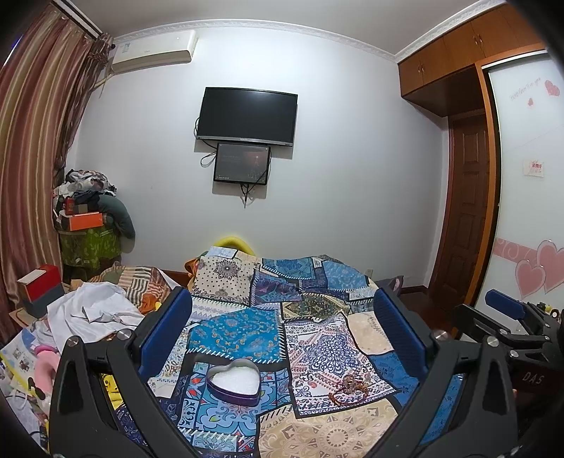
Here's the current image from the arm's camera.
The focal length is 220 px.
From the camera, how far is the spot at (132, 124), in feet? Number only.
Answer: 4.5
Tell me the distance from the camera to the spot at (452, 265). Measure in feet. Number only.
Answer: 5.4
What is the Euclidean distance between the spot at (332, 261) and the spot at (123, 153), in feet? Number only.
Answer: 6.0
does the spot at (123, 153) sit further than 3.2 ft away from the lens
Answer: yes
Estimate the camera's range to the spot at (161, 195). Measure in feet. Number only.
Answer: 5.0
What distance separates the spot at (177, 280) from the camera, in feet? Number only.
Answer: 3.4
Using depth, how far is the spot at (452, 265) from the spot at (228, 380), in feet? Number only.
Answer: 7.3
